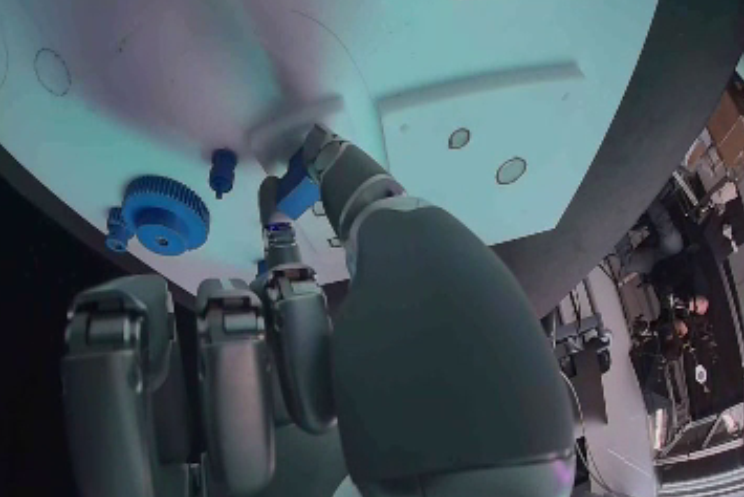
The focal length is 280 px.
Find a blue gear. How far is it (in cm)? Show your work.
Pixel: (164, 214)
Edge pixels: (165, 179), (165, 254)
Span in pixels = 254 - 179 = 75 px
Physical span ~ 4.6 cm
Depth = focal length * physical span / span in pixels = 280 * 4.6 / 75 = 17.2 cm
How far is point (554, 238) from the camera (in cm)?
27.5
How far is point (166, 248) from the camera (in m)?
0.175
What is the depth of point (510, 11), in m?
0.097
